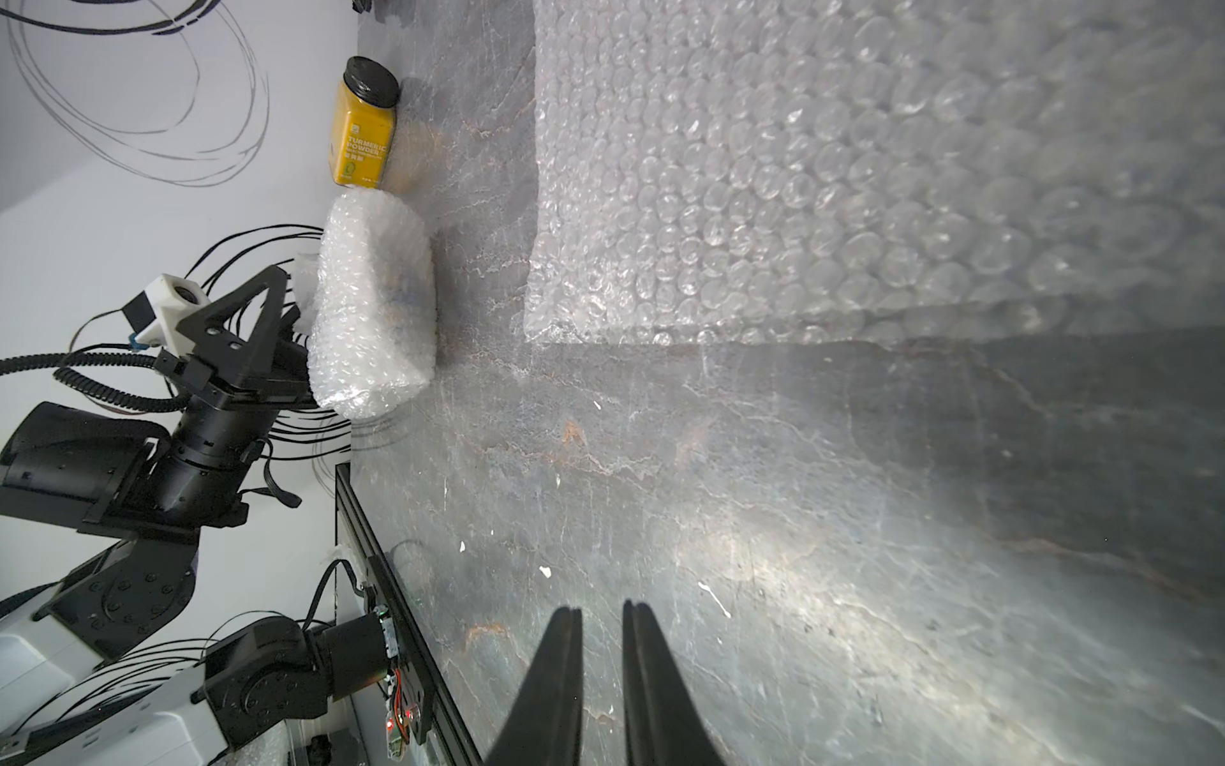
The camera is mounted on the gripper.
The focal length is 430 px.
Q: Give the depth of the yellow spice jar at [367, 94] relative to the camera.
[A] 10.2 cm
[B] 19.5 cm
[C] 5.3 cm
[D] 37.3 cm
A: D
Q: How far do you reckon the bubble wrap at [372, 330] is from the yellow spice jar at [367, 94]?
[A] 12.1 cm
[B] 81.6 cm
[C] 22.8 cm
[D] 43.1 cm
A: C
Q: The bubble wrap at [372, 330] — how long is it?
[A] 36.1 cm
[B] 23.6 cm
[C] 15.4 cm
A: C
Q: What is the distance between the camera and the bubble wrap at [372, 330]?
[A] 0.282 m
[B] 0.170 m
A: A
